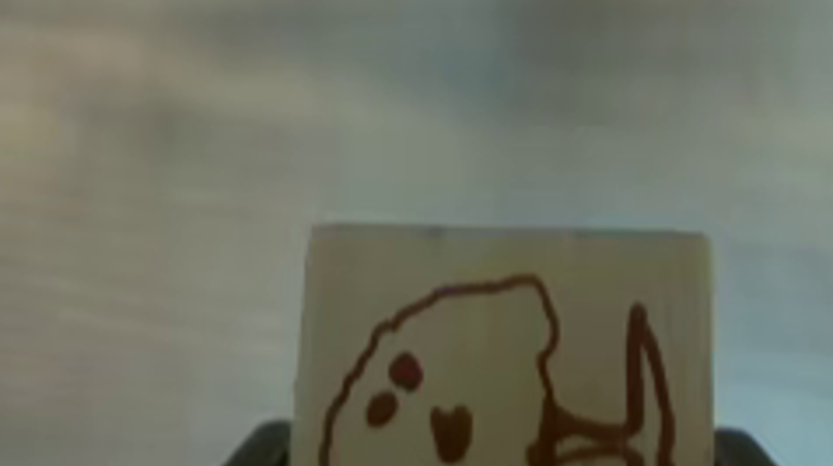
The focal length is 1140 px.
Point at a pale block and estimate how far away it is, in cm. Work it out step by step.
Location: (502, 348)
Opposite edges: (292, 450), (709, 459)
Apparent size = √((709 - 292)² + (459 - 450)²) = 417 px
True size ≈ 3.1 cm
Distance = focal length × true size / apparent size = 1140 × 3.1 / 417 = 8.5 cm
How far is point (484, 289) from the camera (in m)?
0.086
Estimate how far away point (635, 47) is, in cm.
17.4
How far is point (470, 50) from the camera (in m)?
0.179
